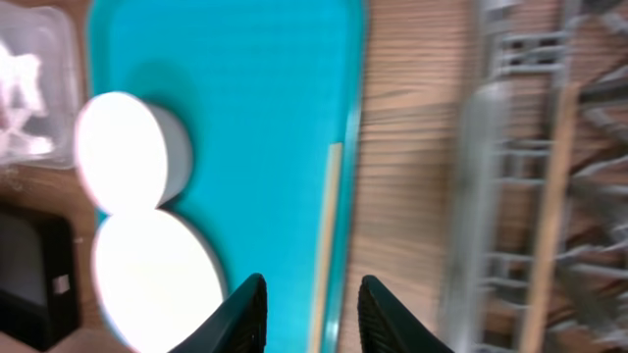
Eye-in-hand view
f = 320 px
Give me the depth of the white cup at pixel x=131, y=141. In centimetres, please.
30.7 centimetres

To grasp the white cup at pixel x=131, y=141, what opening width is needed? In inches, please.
4.7 inches

